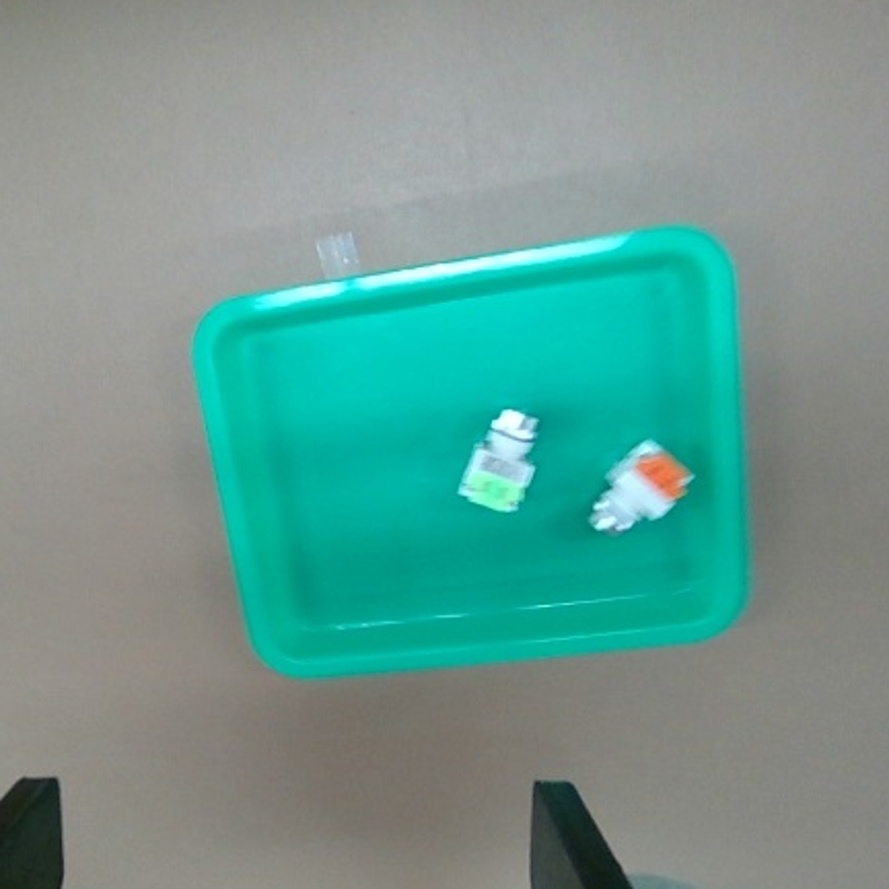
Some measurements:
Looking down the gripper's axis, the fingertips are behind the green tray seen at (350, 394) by 38cm.
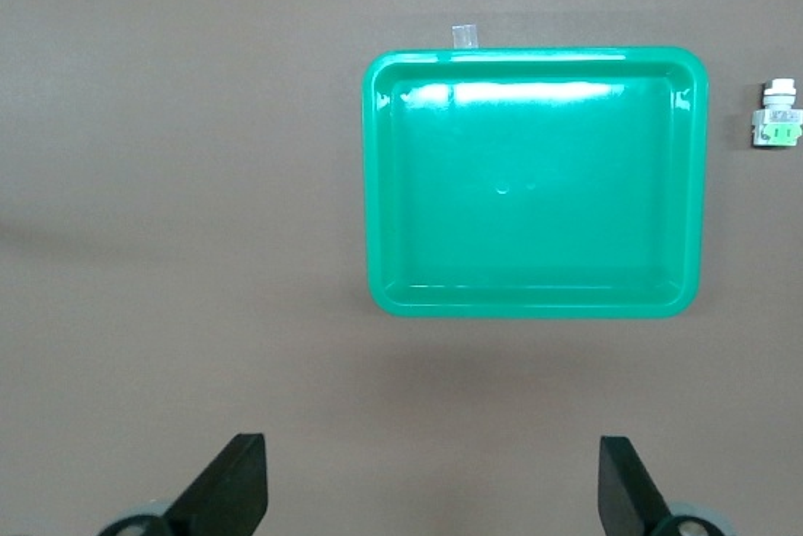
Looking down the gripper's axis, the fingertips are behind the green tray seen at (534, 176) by 42cm.
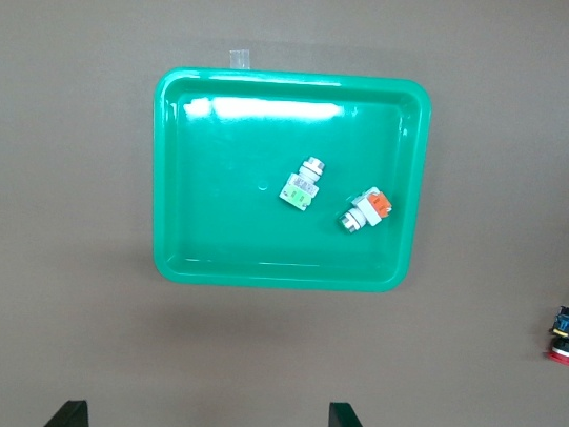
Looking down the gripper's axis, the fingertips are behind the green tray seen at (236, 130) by 37cm.
